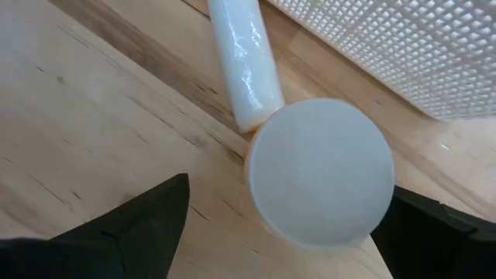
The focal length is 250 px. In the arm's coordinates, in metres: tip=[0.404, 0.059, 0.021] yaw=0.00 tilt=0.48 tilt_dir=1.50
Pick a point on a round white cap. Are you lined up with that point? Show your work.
Round white cap: at (322, 174)
Where the gripper would land: (276, 183)
Offset right in the picture ≈ 0.009 m
Offset up in the picture ≈ 0.005 m
Picture right, in the arm's axes = (cos(yaw), sin(yaw)) = (cos(0.00), sin(0.00)) = (1.000, 0.000)
Picture up, in the arm's axes = (-sin(yaw), cos(yaw)) = (0.000, 1.000)
Move = offset right * picture right + offset up * picture up = 0.009 * (1.000, 0.000) + 0.005 * (0.000, 1.000) = (0.009, 0.005) m
Goal = tip + move = (0.404, 0.059) + (0.009, 0.005) = (0.413, 0.064) m
Distance to move = sqrt(0.009^2 + 0.005^2) = 0.010 m
Lined up (within 0.02 m)? 0.010 < 0.02, so yes
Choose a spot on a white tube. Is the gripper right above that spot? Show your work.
White tube: at (241, 63)
Where the gripper would land: (276, 183)
Offset right in the picture ≈ -0.016 m
Offset up in the picture ≈ 0.057 m
Picture right, in the arm's axes = (cos(yaw), sin(yaw)) = (cos(0.00), sin(0.00)) = (1.000, 0.000)
Picture up, in the arm's axes = (-sin(yaw), cos(yaw)) = (0.000, 1.000)
Move = offset right * picture right + offset up * picture up = -0.016 * (1.000, 0.000) + 0.057 * (0.000, 1.000) = (-0.016, 0.057) m
Goal = tip + move = (0.404, 0.059) + (-0.016, 0.057) = (0.388, 0.116) m
Distance to move = sqrt((-0.016)^2 + 0.057^2) = 0.059 m
Lined up (within 0.02 m)? 0.059 >= 0.02, so no
